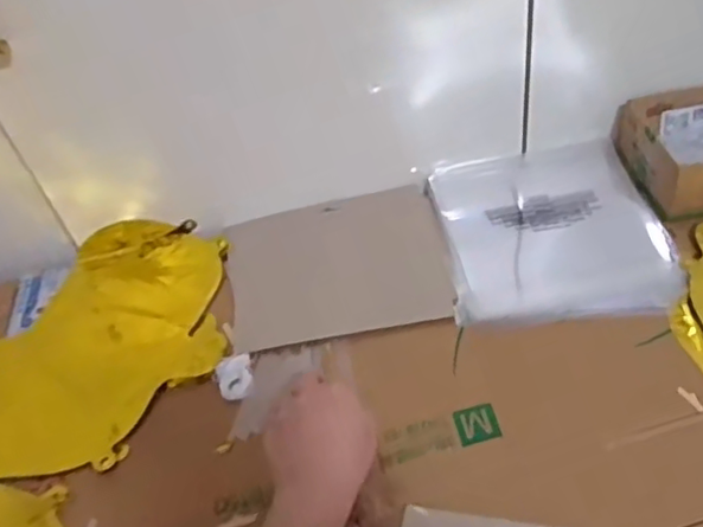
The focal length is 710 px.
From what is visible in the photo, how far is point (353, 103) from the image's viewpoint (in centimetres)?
73.6

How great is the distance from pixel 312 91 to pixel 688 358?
1.437ft

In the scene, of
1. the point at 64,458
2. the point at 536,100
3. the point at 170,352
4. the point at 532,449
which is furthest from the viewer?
the point at 536,100

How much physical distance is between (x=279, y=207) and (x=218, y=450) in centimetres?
27.2

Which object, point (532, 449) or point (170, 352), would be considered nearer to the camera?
point (532, 449)

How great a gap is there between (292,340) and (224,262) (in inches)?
5.16

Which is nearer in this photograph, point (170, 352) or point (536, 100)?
point (170, 352)

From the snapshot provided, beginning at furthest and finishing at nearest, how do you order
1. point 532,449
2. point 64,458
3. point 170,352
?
point 170,352, point 64,458, point 532,449

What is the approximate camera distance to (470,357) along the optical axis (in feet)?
1.975

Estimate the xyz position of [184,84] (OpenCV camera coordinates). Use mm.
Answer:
(-147, -164, 695)

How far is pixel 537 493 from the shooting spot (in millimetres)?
514

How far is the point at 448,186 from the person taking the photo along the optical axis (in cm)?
75.6

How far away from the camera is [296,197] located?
0.763 meters

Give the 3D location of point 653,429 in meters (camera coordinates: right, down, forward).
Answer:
(0.237, 0.131, 0.524)

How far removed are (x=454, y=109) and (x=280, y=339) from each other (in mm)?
303

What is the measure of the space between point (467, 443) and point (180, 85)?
0.416 metres

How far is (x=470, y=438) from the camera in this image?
1.812ft

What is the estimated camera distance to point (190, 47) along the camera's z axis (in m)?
0.683

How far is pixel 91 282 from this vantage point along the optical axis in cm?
74.2

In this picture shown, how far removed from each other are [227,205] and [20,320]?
20.9cm

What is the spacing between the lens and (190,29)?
0.676 metres

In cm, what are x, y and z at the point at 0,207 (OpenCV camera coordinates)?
(-32.0, -5.2, 74.2)

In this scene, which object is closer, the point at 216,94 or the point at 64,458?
the point at 64,458
